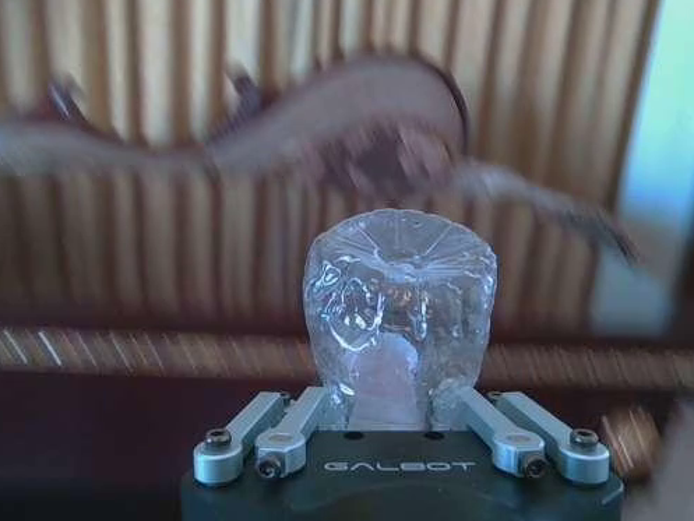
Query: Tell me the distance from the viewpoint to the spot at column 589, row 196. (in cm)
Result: 257.0 cm
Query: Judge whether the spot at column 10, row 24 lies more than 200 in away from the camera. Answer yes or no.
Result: no
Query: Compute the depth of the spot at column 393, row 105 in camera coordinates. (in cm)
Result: 182.6 cm
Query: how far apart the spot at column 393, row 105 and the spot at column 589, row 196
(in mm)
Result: 1264 mm
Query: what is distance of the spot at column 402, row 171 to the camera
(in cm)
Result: 165.9 cm
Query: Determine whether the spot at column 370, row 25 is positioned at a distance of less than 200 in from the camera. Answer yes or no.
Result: yes
